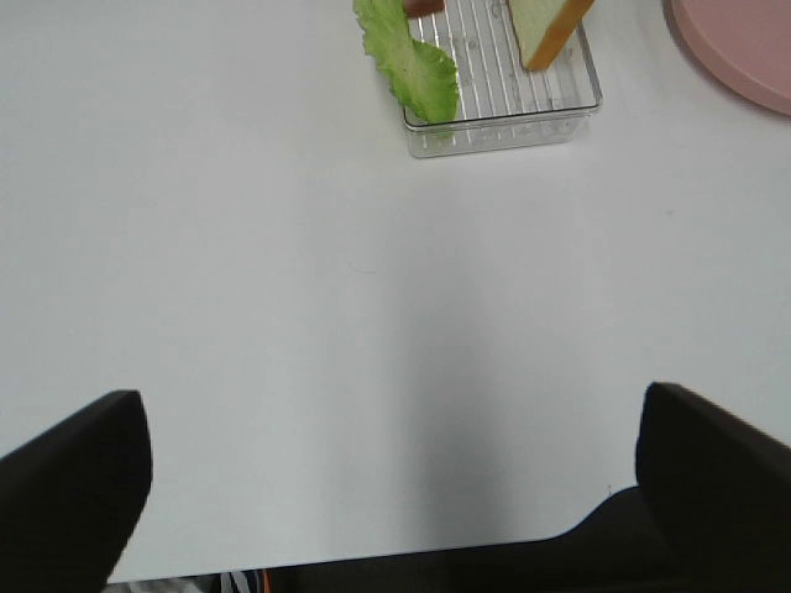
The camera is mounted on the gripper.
**Question:** Do you know how far the fingertips are from the bread slice near (545, 24)?
**Answer:** ~36.8 centimeters

